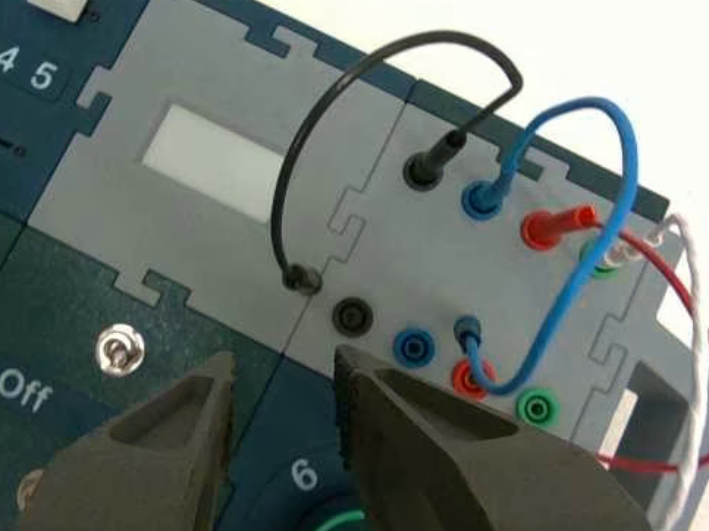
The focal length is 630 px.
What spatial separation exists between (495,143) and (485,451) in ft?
0.524

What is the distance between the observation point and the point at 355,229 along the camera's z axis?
21.9 centimetres

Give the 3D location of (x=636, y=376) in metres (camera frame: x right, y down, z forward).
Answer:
(0.095, 0.038, 0.234)

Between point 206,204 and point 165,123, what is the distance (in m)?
0.033

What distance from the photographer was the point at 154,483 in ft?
0.243

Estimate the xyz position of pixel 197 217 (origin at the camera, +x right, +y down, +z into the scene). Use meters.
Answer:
(-0.054, -0.017, 0.210)

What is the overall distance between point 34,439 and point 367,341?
116 millimetres

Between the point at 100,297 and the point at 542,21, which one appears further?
the point at 542,21

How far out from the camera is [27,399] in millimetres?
192

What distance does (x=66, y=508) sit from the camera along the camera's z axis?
0.219 feet

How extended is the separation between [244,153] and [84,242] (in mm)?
64

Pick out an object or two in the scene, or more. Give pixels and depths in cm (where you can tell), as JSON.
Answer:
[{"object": "black socket", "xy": [353, 317], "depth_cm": 21.4}, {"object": "black wire", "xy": [292, 157]}]

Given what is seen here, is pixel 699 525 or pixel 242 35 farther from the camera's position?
pixel 699 525

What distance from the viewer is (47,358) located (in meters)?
0.195

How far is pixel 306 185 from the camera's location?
218 millimetres

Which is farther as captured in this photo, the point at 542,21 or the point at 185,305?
the point at 542,21

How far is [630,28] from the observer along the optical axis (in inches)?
12.99

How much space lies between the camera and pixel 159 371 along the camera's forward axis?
0.201 metres
